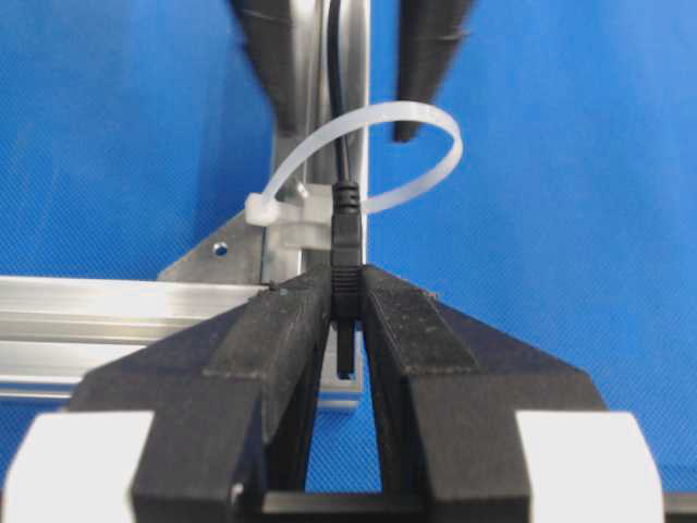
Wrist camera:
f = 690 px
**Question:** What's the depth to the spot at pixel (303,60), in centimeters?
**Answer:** 22 centimeters

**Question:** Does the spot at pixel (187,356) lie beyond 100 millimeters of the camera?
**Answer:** no

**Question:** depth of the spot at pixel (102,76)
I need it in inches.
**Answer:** 10 inches

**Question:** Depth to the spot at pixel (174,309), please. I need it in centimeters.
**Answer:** 19 centimeters

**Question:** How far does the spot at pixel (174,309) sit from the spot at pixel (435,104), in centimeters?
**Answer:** 13 centimeters

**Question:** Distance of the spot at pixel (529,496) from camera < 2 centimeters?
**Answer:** no

